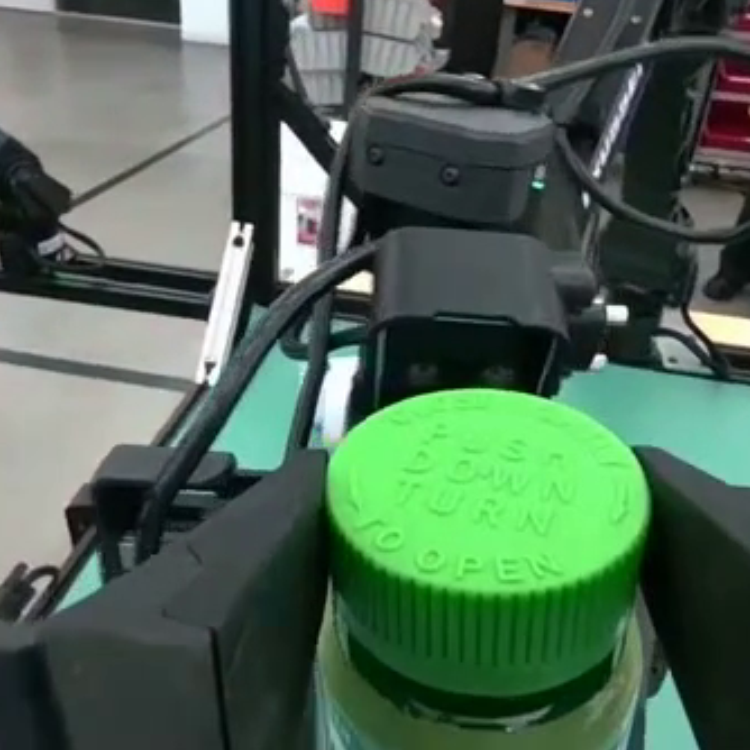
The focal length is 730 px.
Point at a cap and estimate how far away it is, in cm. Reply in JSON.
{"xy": [488, 504], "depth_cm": 9.1}
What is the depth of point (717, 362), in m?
0.69
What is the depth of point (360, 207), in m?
0.25
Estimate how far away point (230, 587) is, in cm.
6.5
